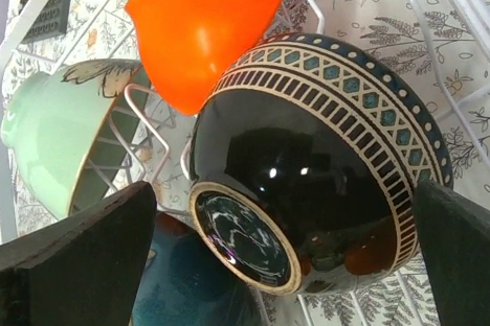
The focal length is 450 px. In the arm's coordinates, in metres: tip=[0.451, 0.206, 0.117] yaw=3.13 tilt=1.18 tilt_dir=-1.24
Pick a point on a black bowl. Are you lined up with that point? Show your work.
Black bowl: pixel (316, 138)
Where the gripper would land, going straight down: (283, 191)
Gap right in the image ≈ 0.013 m
Gap up in the image ≈ 0.016 m
Image right, in the arm's axes = (cos(yaw), sin(yaw)) = (cos(3.13), sin(3.13)) = (-1.000, 0.012)
Image up, in the arm's axes = (-sin(yaw), cos(yaw)) = (-0.012, -1.000)
Move = gap right × image right + gap up × image up = 0.013 × (-1.000, 0.012) + 0.016 × (-0.012, -1.000) = (-0.013, -0.016) m
New position = tip + move = (0.451, 0.206) + (-0.013, -0.016) = (0.438, 0.190) m
Distance to move = √((-0.013)² + (-0.016)²) = 0.021 m
Lined up (within 0.02 m)? 0.021 ≥ 0.02, so no
